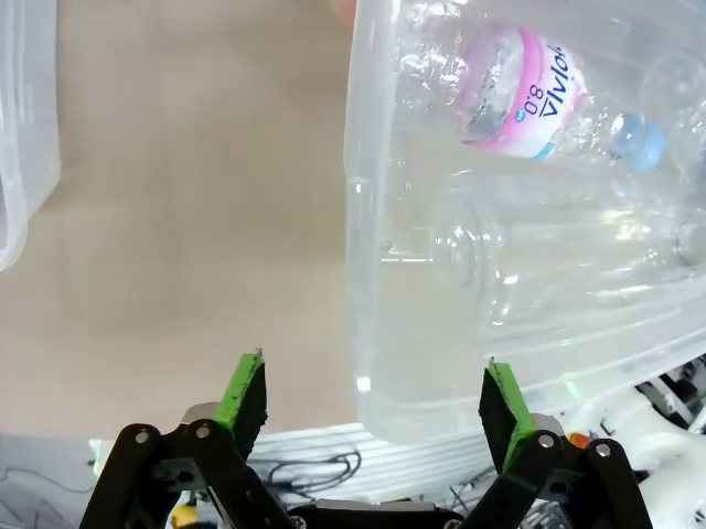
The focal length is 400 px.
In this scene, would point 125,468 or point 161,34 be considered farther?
point 161,34

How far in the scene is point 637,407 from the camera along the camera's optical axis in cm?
53.7

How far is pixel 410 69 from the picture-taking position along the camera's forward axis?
247 mm

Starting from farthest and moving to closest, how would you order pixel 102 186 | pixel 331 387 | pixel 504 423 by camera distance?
pixel 331 387
pixel 102 186
pixel 504 423

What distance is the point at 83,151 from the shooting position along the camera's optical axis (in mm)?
233

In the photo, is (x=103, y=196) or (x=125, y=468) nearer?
(x=125, y=468)

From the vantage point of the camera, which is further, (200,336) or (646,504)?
(646,504)

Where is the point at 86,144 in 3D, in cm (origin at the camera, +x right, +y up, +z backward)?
(-19.0, 9.0, -23.1)

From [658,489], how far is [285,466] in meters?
0.636

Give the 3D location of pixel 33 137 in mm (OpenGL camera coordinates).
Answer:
(-236, 98, -216)

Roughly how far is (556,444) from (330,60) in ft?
0.827

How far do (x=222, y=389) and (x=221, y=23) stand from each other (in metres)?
0.315

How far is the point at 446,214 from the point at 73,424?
1.470 ft

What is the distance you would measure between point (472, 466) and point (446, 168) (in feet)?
2.502

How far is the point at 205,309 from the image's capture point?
1.038 feet

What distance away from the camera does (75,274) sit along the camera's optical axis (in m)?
0.276

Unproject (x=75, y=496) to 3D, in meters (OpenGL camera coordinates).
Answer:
(-1.605, -1.310, -1.640)

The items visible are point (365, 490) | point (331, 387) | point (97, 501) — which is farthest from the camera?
point (365, 490)

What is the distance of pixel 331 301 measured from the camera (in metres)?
0.338

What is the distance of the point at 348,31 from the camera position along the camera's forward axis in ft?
0.774

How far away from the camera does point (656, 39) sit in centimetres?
25.2

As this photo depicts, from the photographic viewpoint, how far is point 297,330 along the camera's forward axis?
0.345m

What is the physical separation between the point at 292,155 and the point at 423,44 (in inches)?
4.72
